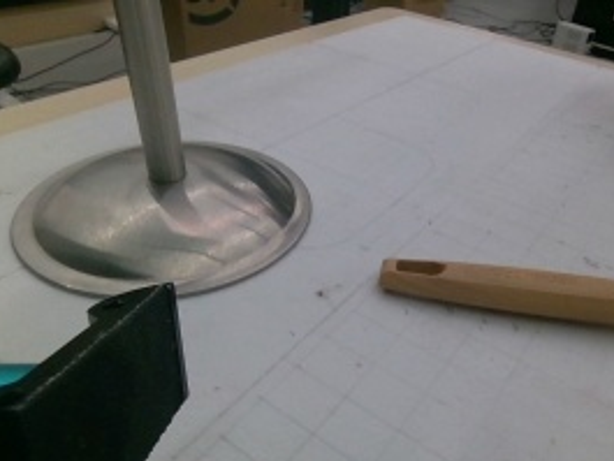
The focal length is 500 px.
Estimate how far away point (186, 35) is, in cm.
172.8
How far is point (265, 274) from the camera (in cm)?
23.7
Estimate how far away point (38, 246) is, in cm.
22.8
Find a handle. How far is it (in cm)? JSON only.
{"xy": [575, 297], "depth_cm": 22.1}
